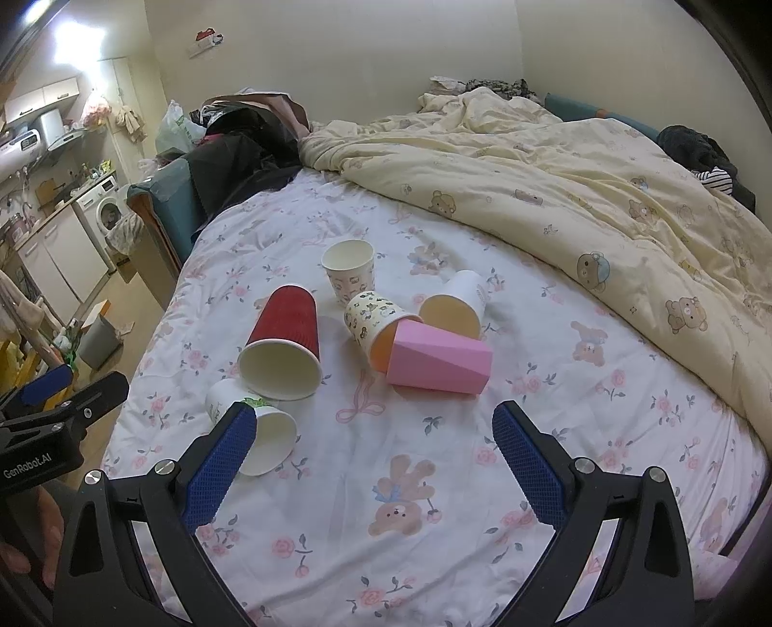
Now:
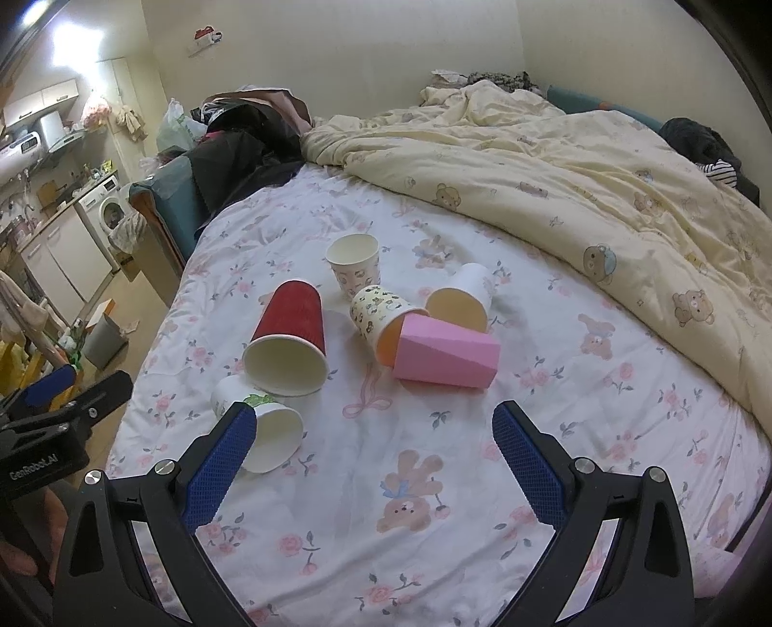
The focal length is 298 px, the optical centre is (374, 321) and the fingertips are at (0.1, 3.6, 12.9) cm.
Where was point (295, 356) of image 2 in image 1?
[289, 360]
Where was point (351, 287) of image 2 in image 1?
[346, 293]
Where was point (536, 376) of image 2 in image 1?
[528, 383]
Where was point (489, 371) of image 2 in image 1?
[481, 377]
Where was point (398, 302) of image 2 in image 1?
[392, 308]
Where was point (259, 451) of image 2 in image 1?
[258, 451]
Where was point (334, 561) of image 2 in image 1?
[327, 564]
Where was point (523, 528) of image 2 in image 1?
[514, 533]
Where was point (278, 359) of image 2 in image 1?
[272, 363]
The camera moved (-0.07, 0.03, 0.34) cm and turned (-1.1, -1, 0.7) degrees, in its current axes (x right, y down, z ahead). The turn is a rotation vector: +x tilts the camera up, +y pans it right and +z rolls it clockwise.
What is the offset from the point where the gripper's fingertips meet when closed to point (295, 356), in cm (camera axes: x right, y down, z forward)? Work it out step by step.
In image 1: (289, 360)
Lens distortion: small
Without the rotation = (289, 360) rotated by (1.1, 1, -0.7) degrees = (295, 355)
Shift in y = 355 - 356 = -1 px, too small to triangulate
Depth ≈ 28.7 cm
Right of the camera ≈ -7.8 cm
Down from the camera ≈ 3.5 cm
Offset = (right, down, depth) - fingertips = (-7.8, 3.5, 28.7) - (0.1, 3.6, 12.9) = (-7.9, -0.1, 15.8) cm
Is that point where the fingertips would close? no
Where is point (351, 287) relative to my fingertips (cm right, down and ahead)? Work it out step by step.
In image 1: (346, 293)
Lens distortion: small
Without the rotation = (346, 293) rotated by (1.1, 1, -0.7) degrees = (351, 288)
Shift in y = 288 - 287 = 1 px, too small to triangulate
Depth ≈ 37.5 cm
Right of the camera = (x - centre x) * depth / focal length = (351 - 374) * 37.5 / 298 = -2.9 cm
Down from the camera = (y - centre y) * depth / focal length = (287 - 321) * 37.5 / 298 = -4.3 cm
Offset = (right, down, depth) - fingertips = (-2.9, -4.3, 37.5) - (0.1, 3.6, 12.9) = (-3.0, -7.9, 24.6) cm
Is that point where the fingertips would close? no
